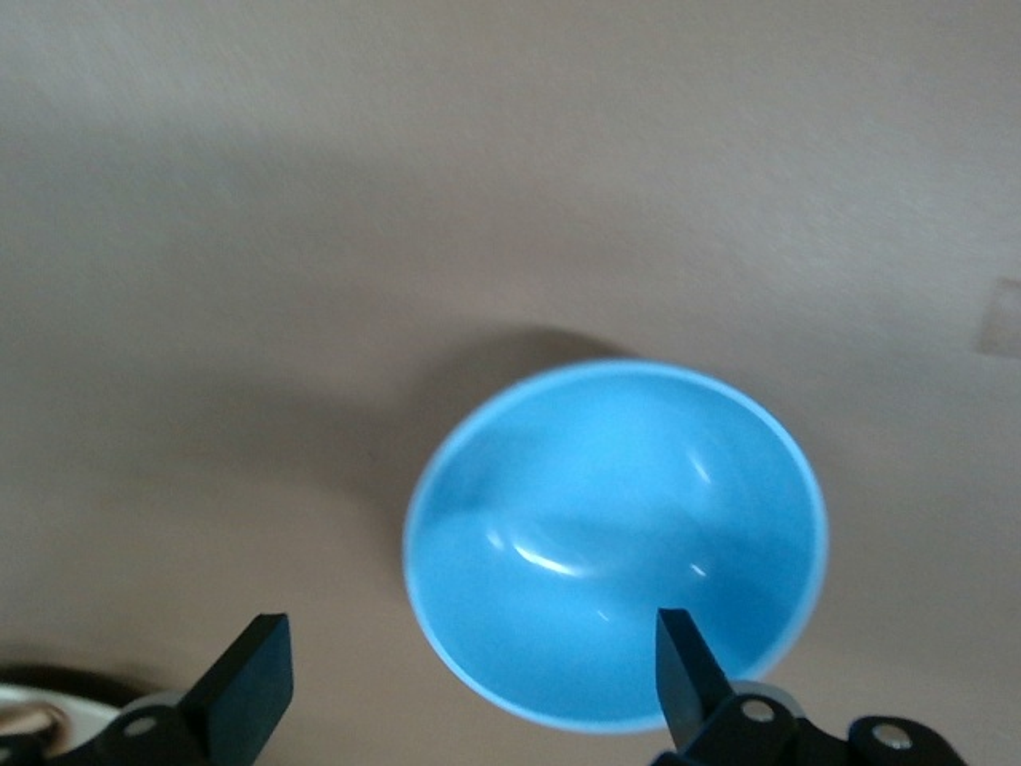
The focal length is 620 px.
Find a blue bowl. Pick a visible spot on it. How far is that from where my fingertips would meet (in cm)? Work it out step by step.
Where the fingertips would meet: at (476, 623), depth ≈ 16.4 cm
Blue bowl: at (614, 490), depth ≈ 24.5 cm
Ahead = object depth - fingertip depth = 24.5 - 16.4 = 8.1 cm
Right of the fingertips ≈ 5.0 cm
Down from the fingertips ≈ -2.2 cm
Distance = √(ahead² + right² + down²) = √(8.1² + 5.0² + (-2.2)²) = 9.8 cm
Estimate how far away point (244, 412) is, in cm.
24.0
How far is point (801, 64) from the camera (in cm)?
20.7
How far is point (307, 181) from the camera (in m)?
0.216
